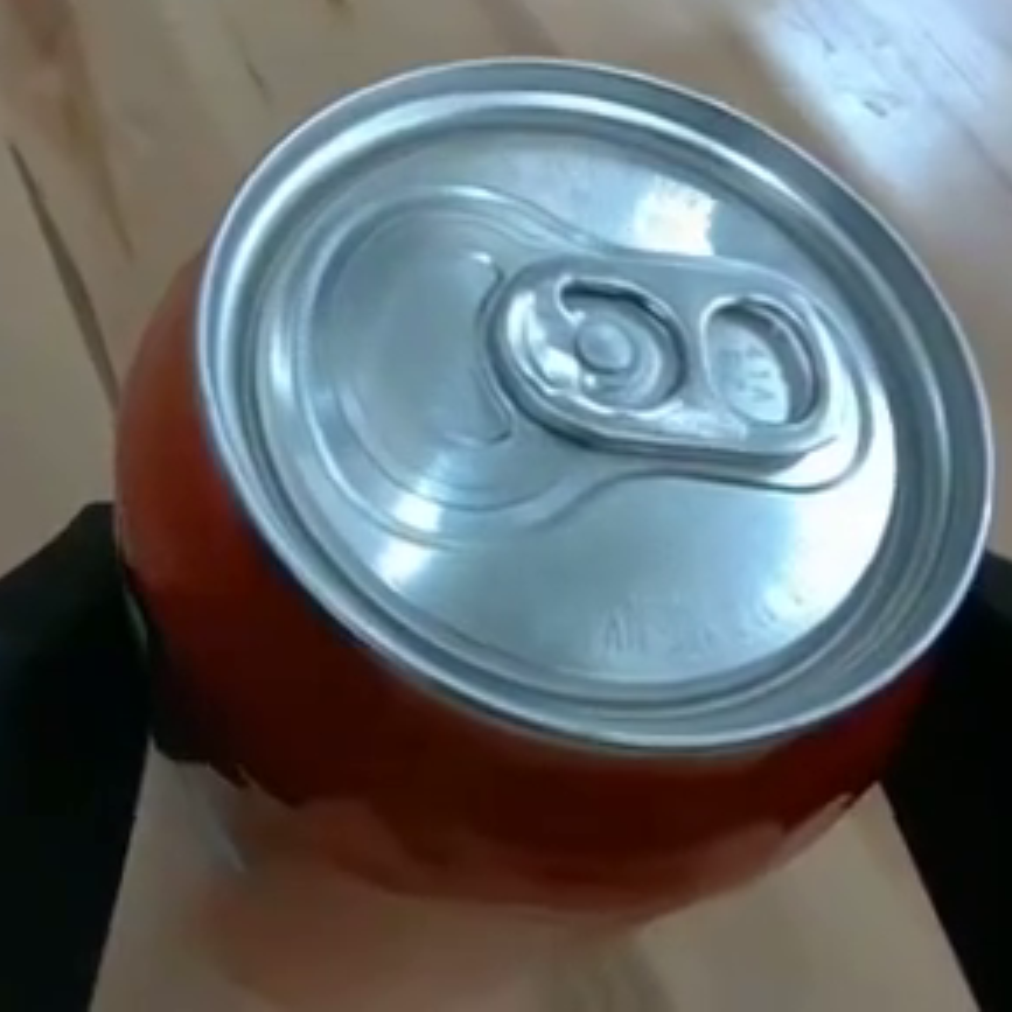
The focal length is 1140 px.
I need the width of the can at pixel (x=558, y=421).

5.7 centimetres.

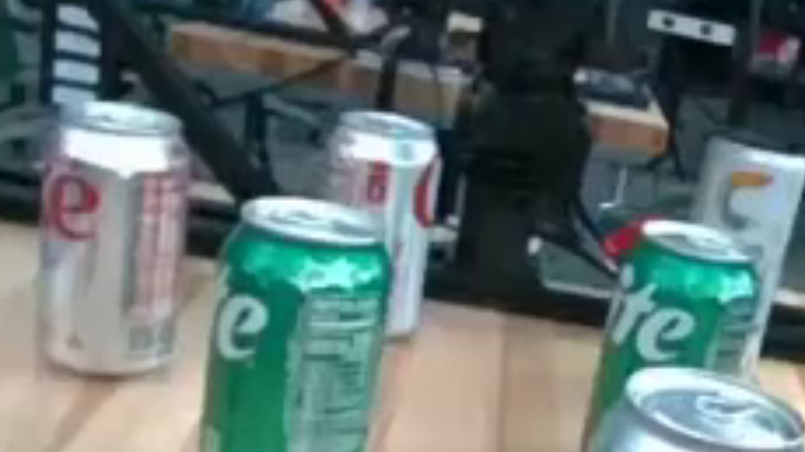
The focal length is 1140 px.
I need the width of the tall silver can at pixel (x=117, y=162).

6.2 centimetres.

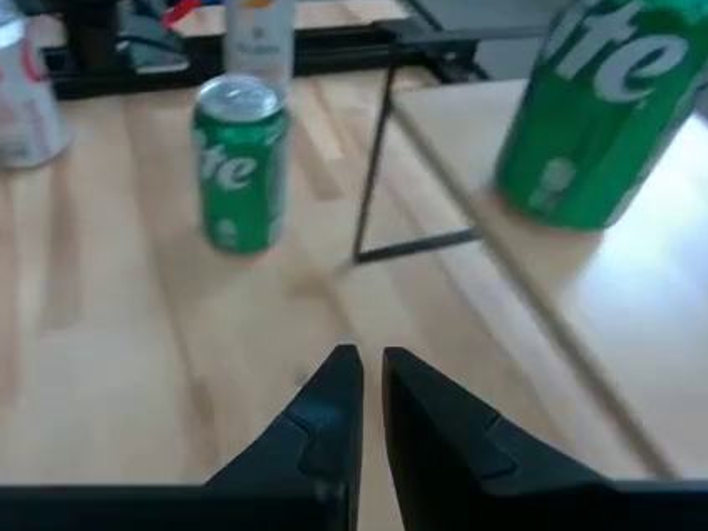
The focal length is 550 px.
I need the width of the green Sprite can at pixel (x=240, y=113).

5.8 centimetres.

